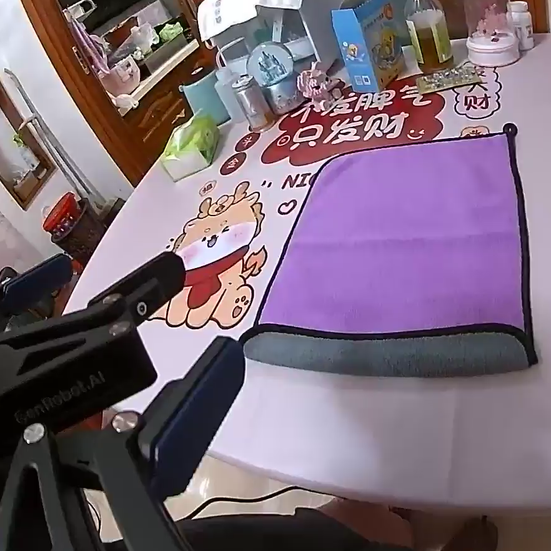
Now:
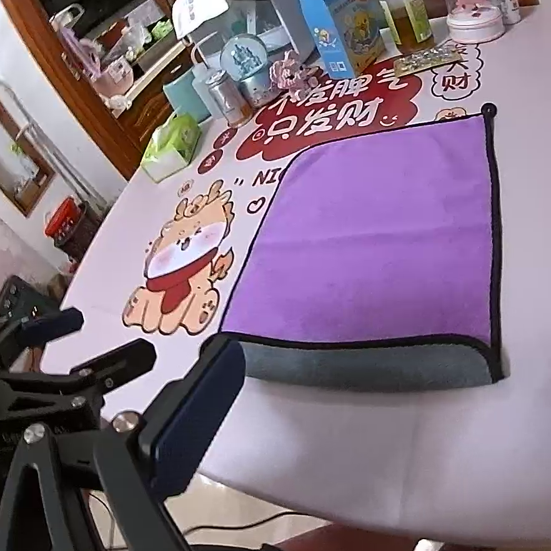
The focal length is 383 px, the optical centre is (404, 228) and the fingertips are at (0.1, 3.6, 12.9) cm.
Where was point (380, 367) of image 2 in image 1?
[421, 355]
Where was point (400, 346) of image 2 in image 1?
[439, 335]
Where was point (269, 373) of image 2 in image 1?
[312, 363]
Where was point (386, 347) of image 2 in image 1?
[425, 337]
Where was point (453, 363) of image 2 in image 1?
[492, 349]
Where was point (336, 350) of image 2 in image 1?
[376, 340]
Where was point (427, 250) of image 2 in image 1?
[459, 254]
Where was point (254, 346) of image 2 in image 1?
[295, 337]
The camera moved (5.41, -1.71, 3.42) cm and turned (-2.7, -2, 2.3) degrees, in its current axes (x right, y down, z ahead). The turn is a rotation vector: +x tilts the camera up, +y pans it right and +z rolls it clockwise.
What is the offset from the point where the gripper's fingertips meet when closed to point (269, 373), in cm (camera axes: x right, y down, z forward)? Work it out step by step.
Match in image 1: (312, 363)
Lens distortion: too large to triangulate
Depth by eye ≈ 32.7 cm
Right of the camera ≈ -12.7 cm
Down from the camera ≈ 13.8 cm
From the fingertips = (right, down, depth) − fingertips = (-12.7, 13.8, 32.7) − (0.1, 3.6, 12.9) = (-12.8, 10.2, 19.8) cm
Would the fingertips close on that exact spot? no
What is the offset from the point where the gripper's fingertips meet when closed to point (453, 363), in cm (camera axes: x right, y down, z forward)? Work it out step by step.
Match in image 1: (492, 349)
Lens distortion: too large to triangulate
Depth by eye ≈ 28.2 cm
Right of the camera ≈ 3.8 cm
Down from the camera ≈ 10.4 cm
From the fingertips = (right, down, depth) − fingertips = (3.8, 10.4, 28.2) − (0.1, 3.6, 12.9) = (3.7, 6.8, 15.3) cm
Would the fingertips close on that exact spot? no
